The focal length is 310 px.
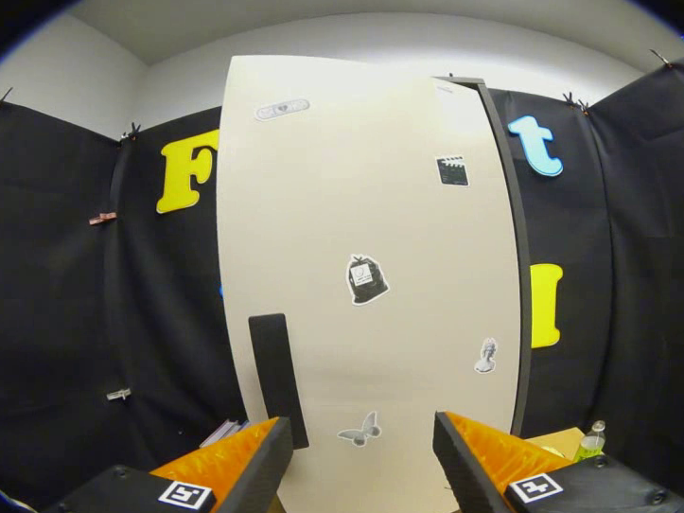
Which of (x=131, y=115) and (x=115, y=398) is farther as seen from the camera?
(x=131, y=115)

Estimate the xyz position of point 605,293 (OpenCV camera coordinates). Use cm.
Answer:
(92.2, 11.8, 78.9)

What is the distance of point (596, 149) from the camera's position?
32.39 inches

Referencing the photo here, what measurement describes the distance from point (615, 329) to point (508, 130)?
0.889 metres

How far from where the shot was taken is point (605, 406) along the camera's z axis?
692mm

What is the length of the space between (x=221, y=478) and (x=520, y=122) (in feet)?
4.024

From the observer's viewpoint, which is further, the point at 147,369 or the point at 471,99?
the point at 147,369

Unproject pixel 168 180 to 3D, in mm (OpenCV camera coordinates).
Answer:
(-629, -334, 979)

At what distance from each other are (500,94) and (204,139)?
1.096m

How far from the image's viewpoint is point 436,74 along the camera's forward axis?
0.951 metres

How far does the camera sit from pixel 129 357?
837 millimetres

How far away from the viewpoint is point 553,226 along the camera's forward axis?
2.759 feet

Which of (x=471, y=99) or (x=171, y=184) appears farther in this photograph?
(x=171, y=184)

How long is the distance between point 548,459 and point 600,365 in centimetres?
116.3

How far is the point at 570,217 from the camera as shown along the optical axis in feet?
2.737

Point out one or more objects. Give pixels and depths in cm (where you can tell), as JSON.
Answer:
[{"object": "dark vertical handle", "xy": [277, 379]}, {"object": "tall off-white shoe cabinet", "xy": [362, 220]}, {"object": "small green-capped bottle", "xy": [590, 442], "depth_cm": 35.7}]

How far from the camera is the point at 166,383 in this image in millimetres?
850

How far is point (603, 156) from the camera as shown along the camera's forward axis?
80.4cm
